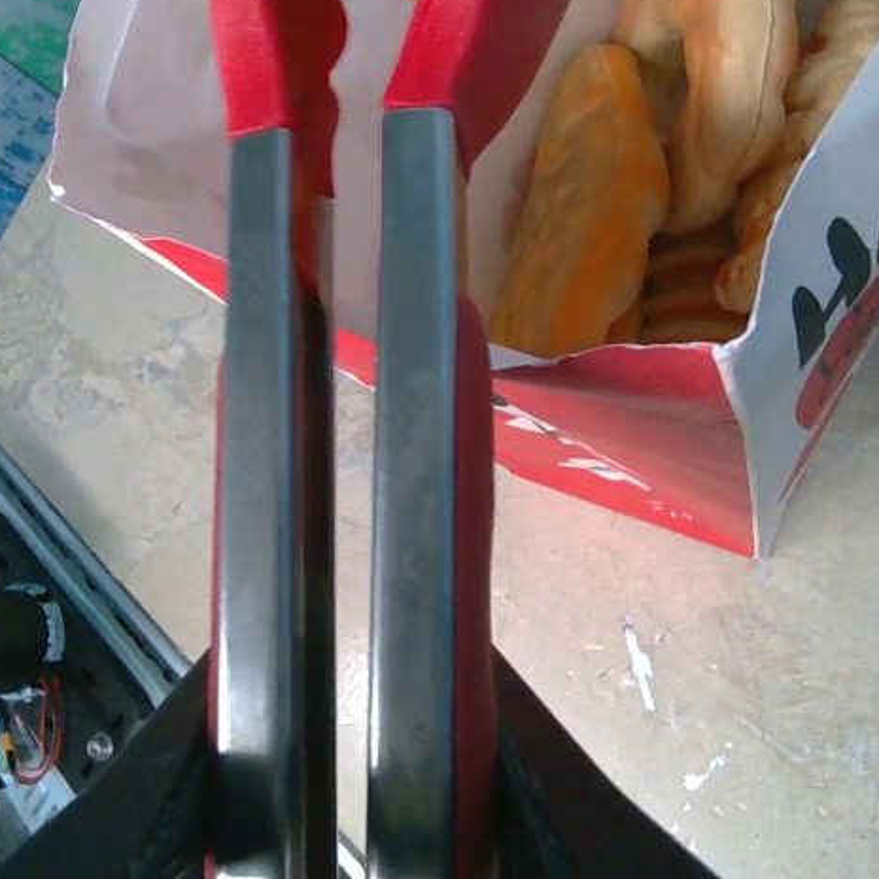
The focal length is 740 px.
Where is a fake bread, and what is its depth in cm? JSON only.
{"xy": [596, 203], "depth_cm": 25.0}
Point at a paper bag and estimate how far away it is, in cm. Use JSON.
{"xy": [146, 108], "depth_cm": 14.2}
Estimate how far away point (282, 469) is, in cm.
7.0
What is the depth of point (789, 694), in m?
0.278
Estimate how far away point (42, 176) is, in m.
0.569
